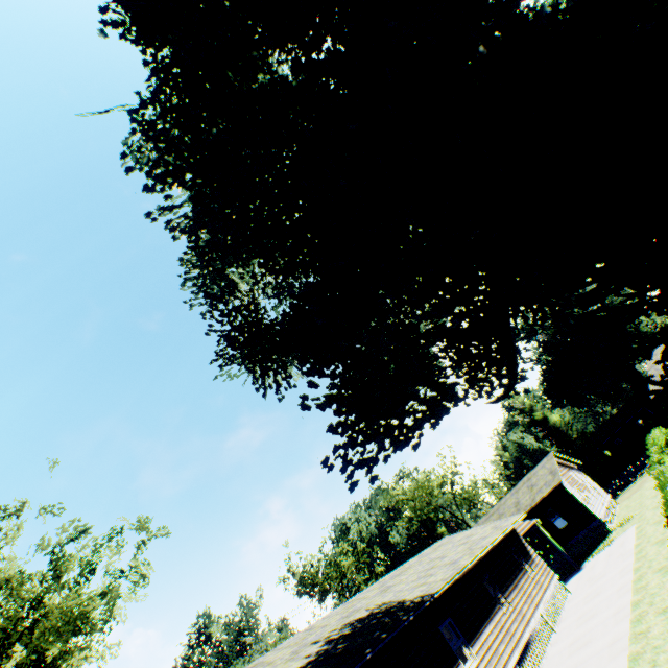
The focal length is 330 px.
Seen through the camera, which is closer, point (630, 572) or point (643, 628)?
point (643, 628)

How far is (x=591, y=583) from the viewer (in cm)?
1942

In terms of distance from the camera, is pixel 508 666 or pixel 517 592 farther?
pixel 517 592

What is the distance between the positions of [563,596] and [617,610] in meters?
9.06

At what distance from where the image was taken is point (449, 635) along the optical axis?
1598 centimetres

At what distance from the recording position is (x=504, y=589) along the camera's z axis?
17781 mm

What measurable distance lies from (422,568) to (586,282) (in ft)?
58.1

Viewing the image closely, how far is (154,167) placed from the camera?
44.0ft

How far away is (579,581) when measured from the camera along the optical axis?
21.5m

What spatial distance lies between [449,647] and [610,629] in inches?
249

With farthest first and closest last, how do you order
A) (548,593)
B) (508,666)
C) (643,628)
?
(548,593), (508,666), (643,628)

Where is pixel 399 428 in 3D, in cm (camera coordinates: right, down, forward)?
(213, 309, 1092)

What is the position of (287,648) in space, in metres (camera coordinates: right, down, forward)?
(-1.90, 12.90, 13.69)

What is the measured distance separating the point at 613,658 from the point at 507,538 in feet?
37.2

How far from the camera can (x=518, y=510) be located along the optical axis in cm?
3069

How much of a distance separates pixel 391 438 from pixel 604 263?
287 inches

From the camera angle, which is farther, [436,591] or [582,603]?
[582,603]

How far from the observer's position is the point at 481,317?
428 inches

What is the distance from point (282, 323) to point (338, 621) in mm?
13410

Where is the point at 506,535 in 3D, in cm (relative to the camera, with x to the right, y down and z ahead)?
(1152, 1346, 2227)

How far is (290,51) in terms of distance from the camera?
30.8 ft

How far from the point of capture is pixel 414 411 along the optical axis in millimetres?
10930

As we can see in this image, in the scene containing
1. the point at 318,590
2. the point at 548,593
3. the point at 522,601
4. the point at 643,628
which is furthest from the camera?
the point at 318,590
